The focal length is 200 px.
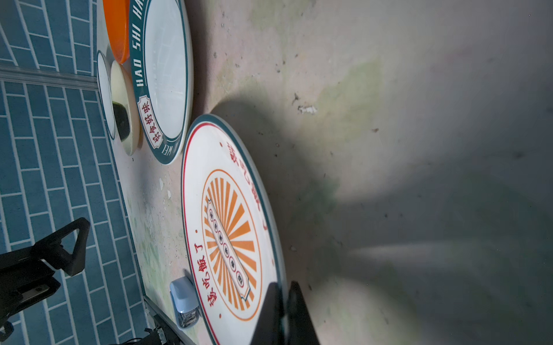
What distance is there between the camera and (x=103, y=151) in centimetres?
72.0

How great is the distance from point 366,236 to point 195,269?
194mm

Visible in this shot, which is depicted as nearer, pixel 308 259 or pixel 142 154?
pixel 308 259

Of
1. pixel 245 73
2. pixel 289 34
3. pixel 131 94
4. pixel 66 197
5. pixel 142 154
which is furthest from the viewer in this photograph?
pixel 66 197

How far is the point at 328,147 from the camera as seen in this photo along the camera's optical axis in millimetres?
95

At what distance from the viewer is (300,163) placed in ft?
0.355

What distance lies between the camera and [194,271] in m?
0.213

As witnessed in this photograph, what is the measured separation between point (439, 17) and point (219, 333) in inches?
9.35

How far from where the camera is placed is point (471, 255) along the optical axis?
63mm

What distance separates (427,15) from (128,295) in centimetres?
92.6

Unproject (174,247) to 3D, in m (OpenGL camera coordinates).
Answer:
(-0.165, -0.115, -0.318)

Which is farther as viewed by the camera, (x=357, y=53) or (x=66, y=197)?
(x=66, y=197)

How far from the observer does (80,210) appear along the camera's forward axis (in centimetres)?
64.3

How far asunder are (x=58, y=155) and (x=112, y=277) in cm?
40.5

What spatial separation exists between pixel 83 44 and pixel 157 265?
2.154 feet

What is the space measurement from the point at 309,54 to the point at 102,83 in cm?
63.0

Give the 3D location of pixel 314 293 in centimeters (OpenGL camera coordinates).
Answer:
(2.3, -6.7, -11.2)

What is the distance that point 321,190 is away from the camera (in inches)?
3.96

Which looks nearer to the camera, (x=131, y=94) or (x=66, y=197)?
(x=131, y=94)

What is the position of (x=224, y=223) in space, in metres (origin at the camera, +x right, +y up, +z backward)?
(-0.044, -0.041, -0.168)

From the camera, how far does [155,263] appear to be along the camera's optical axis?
0.457m

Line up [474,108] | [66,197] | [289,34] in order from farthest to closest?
[66,197] > [289,34] > [474,108]

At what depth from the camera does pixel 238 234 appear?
153 mm
